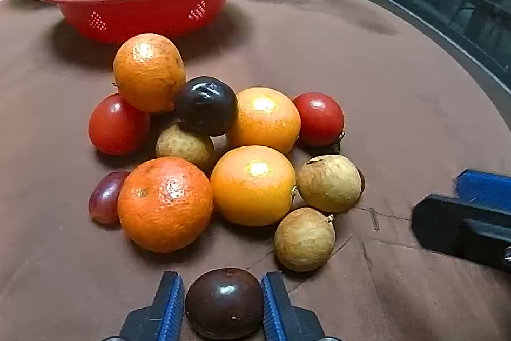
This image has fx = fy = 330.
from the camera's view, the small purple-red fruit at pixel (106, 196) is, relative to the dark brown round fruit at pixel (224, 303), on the left.
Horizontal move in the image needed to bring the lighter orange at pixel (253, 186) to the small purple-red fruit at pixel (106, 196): left.
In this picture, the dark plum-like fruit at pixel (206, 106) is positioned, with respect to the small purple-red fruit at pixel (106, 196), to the right.
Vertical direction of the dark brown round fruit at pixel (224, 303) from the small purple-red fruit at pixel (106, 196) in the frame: down
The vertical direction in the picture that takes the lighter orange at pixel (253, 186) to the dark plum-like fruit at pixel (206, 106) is up.
